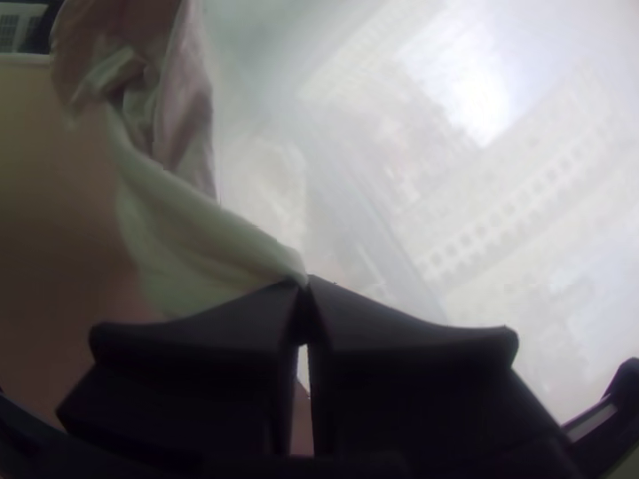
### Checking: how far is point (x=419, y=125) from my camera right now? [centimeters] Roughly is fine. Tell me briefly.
From the lens, point (x=419, y=125) is about 56 centimeters away.

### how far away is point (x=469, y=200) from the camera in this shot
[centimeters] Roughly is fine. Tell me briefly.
Relative to the camera, point (x=469, y=200) sits at a depth of 54 centimeters.

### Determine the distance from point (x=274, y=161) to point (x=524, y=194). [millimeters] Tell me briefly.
Point (x=274, y=161) and point (x=524, y=194) are 592 millimeters apart.

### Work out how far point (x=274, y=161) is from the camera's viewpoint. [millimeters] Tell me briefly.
Point (x=274, y=161) has a depth from the camera of 763 millimeters.

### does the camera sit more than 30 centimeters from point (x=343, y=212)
yep

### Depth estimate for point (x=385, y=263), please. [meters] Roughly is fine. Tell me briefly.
The z-distance from the camera to point (x=385, y=263) is 0.67 meters.

